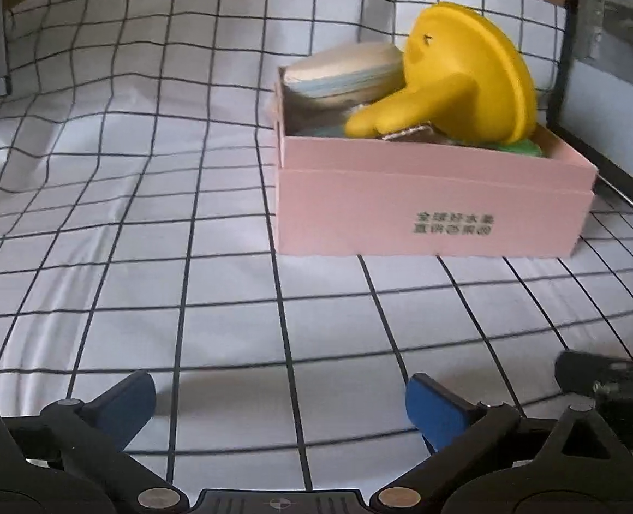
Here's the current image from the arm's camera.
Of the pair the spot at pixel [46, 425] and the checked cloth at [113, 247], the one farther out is the checked cloth at [113, 247].
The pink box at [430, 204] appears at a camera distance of 20.9 cm.
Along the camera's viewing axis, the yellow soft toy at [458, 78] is 18.7 cm out.
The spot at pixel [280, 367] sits 16.4 cm from the camera.
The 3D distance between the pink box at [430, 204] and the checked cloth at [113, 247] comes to 18.2 cm.
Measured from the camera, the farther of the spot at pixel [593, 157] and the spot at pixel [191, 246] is the spot at pixel [593, 157].
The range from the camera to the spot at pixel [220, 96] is 35.3 cm.
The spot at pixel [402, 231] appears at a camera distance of 21.9 cm.
